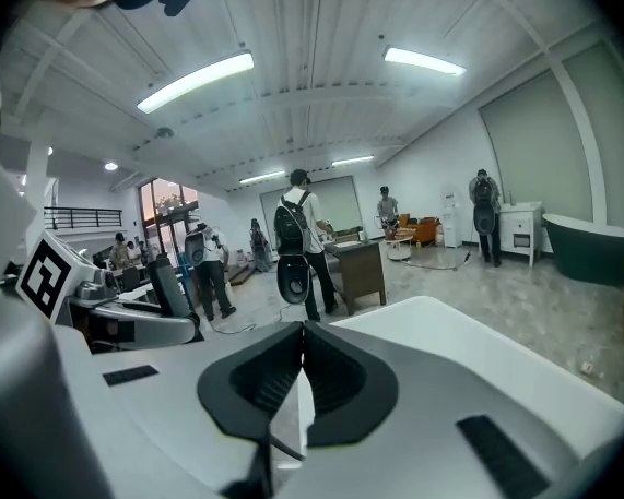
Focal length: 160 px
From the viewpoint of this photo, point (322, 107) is 2140 mm away.
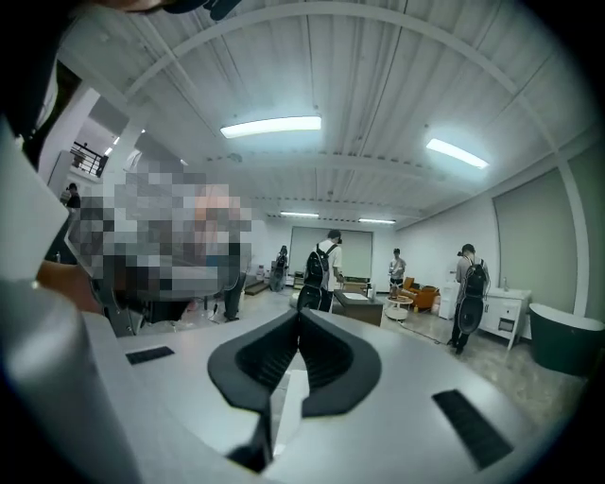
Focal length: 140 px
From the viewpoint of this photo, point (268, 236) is 5924 mm away.
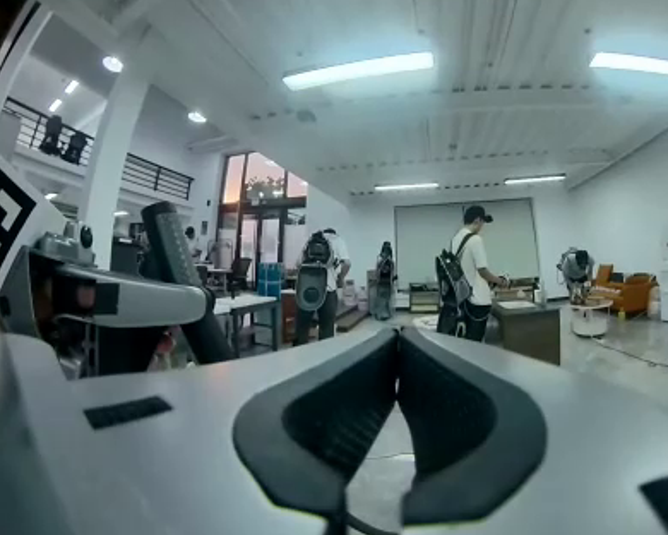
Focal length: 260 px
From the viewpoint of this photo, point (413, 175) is 4419 mm away.
